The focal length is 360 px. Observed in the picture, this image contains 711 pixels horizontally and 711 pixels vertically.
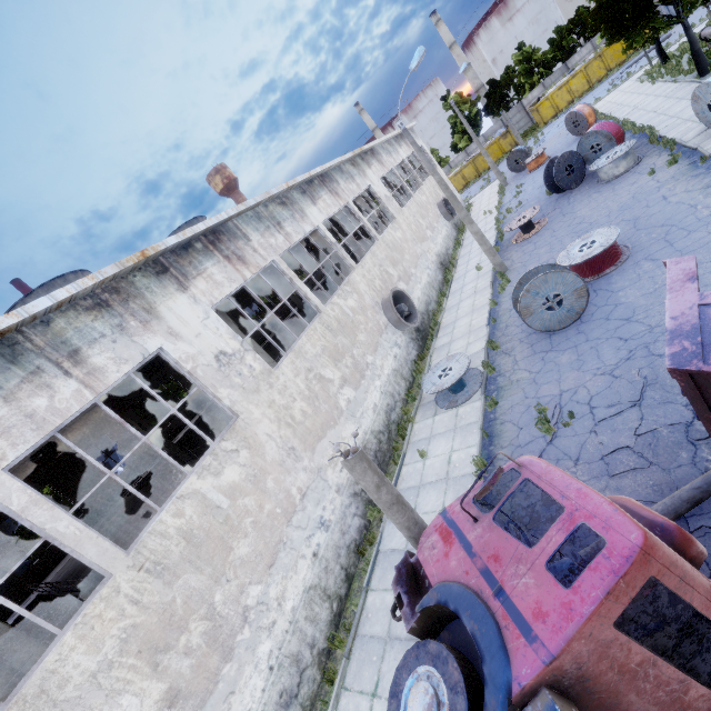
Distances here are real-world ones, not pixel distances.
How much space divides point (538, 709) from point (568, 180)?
78.9ft

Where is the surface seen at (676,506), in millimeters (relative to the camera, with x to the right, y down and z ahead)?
(5286, 2483, 5863)

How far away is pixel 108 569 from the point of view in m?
6.49

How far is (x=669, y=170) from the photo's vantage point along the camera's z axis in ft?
48.3

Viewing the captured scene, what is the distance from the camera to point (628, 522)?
11.4 feet

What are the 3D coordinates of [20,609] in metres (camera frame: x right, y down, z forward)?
(-5.36, 4.06, 5.69)

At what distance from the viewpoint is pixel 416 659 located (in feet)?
14.5

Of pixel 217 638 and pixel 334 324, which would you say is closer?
pixel 217 638

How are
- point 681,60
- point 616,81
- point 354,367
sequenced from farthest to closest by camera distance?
point 616,81 > point 681,60 > point 354,367

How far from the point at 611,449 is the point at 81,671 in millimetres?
10499

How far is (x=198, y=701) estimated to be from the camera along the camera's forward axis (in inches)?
260

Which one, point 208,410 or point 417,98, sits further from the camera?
point 417,98

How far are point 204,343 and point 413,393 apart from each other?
9114 mm

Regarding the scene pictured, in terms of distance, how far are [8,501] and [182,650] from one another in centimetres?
413

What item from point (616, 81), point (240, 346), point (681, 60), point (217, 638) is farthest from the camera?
point (616, 81)

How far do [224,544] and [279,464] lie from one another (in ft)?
7.67

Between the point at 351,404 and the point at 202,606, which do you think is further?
the point at 351,404

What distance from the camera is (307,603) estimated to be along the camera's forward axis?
877cm

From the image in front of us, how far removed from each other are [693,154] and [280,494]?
20145 mm

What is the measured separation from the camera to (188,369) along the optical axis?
9102 millimetres

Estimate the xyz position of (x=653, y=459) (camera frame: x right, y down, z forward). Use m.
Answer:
(5.76, 2.01, 6.86)

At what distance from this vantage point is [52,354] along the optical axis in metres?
7.23

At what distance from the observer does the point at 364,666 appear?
783 centimetres
